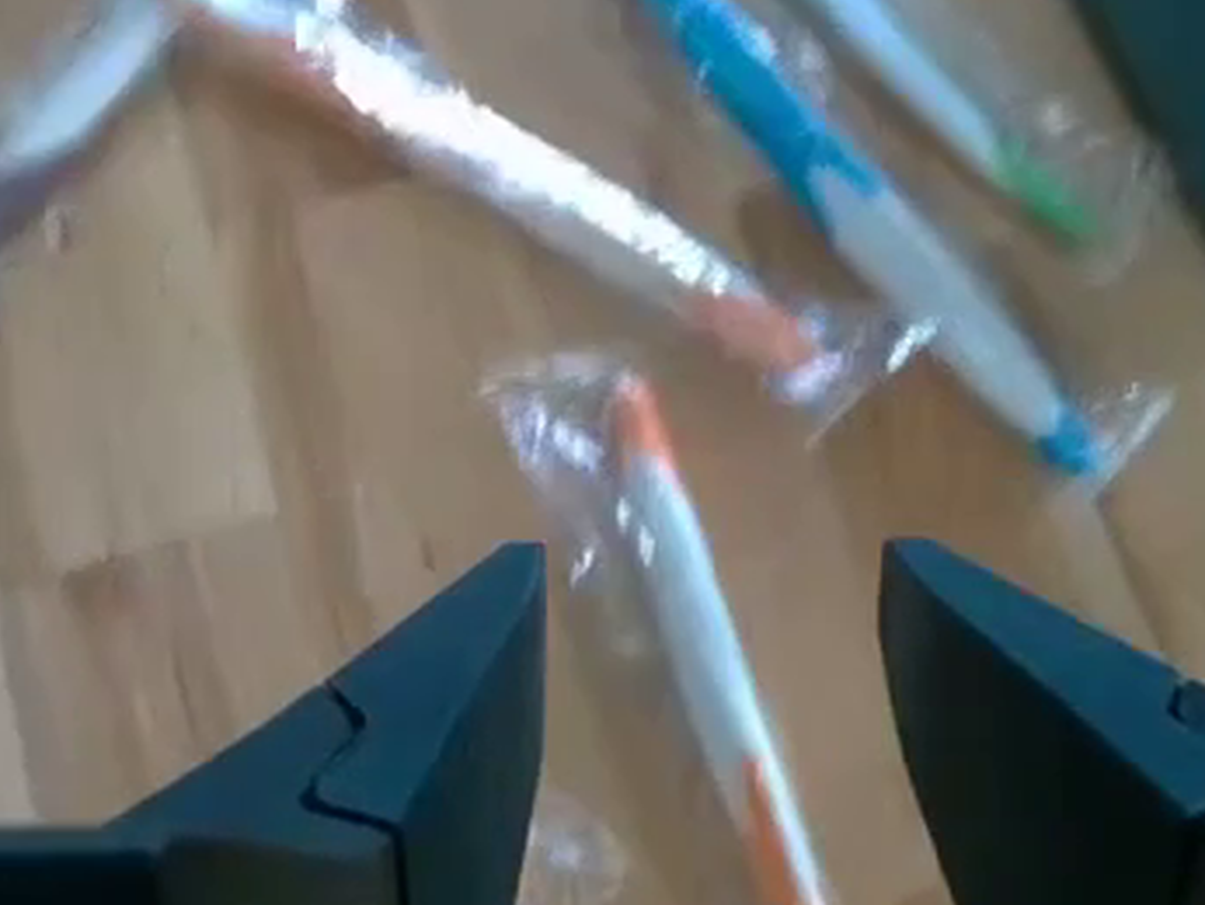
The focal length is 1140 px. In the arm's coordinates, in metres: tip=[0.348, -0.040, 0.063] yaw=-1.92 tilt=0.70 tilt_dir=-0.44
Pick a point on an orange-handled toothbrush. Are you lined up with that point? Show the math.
Orange-handled toothbrush: pixel (691, 614)
Spot straight below the gripper: (661, 657)
Offset right in the picture ≈ 0.005 m
Offset up in the picture ≈ 0.007 m
Picture right, in the arm's axes = (cos(yaw), sin(yaw)) = (cos(-1.92), sin(-1.92)) = (-0.342, -0.940)
Picture up, in the arm's axes = (-sin(yaw), cos(yaw)) = (0.940, -0.342)
Move = offset right × picture right + offset up × picture up = 0.005 × (-0.342, -0.940) + 0.007 × (0.940, -0.342) = (0.005, -0.007) m
Goal = tip + move = (0.348, -0.040) + (0.005, -0.007) = (0.353, -0.047) m
Distance to move = √(0.005² + (-0.007)²) = 0.009 m
Lined up (within 0.02 m)? 0.009 < 0.02, so yes
